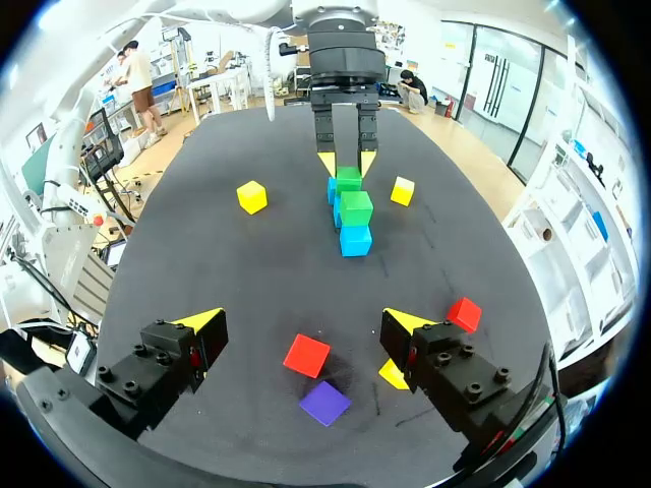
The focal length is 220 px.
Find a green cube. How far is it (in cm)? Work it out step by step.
Position in the image: (356, 207)
Edge pixels: (356, 191), (356, 226)
Apparent size = 226 - 191 = 35 px
Actual size: about 3.9 cm
Depth = focal length * actual size / apparent size = 220 * 3.9 / 35 = 24.5 cm
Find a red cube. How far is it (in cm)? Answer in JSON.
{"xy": [308, 353], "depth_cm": 15.8}
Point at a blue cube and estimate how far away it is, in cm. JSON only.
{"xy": [356, 239], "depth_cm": 23.5}
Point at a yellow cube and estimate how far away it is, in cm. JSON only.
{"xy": [251, 195], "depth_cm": 27.8}
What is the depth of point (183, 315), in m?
0.199
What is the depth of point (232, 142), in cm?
44.6
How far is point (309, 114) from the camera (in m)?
0.561
